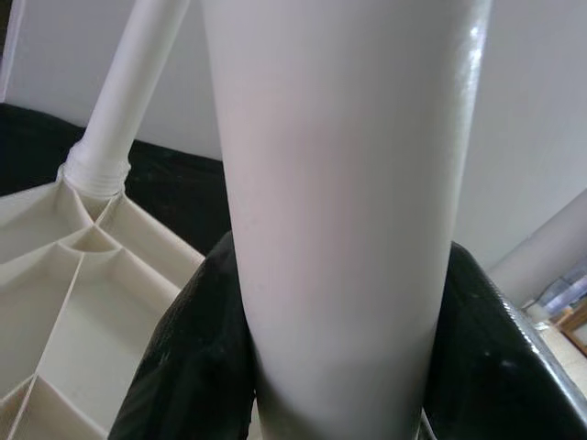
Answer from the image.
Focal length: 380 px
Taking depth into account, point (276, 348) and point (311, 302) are 12mm apart.
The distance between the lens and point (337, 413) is 62mm.
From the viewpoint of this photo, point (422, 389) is 66mm away.
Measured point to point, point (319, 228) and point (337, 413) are 32mm apart.
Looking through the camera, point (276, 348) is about 60mm away.
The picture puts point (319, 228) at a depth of 53mm.
